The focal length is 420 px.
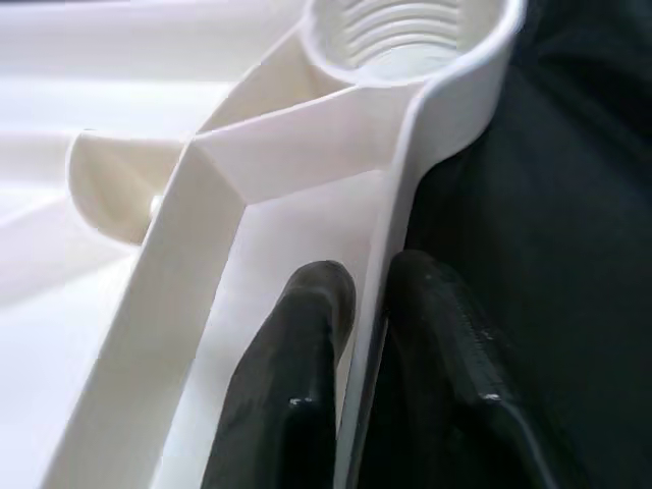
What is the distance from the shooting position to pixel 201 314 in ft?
0.430

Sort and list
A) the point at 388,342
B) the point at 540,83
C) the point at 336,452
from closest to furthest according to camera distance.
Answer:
1. the point at 336,452
2. the point at 388,342
3. the point at 540,83

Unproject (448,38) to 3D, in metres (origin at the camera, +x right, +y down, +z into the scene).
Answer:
(0.039, -0.068, 0.133)

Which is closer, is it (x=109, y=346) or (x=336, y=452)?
(x=336, y=452)

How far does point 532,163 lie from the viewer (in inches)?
4.65

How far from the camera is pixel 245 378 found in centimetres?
6.3

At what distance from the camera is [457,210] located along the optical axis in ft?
0.380

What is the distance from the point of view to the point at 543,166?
117mm

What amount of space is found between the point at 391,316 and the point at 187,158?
0.079m

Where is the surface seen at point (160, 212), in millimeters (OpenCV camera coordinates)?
(-49, -10, 117)

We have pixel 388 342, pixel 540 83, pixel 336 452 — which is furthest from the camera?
pixel 540 83

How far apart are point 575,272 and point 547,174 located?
0.097 ft

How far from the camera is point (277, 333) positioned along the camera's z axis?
67mm

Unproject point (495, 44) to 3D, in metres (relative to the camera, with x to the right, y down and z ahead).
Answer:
(0.044, -0.054, 0.109)

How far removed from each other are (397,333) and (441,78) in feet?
0.212

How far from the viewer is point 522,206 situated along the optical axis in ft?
0.374

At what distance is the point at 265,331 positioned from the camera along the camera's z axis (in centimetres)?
7.0

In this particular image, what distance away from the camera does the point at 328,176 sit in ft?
0.442

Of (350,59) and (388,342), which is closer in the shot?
(388,342)

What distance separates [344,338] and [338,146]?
0.065m

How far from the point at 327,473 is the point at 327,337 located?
20 mm

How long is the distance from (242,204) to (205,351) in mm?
52

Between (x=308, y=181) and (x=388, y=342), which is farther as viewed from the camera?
(x=308, y=181)
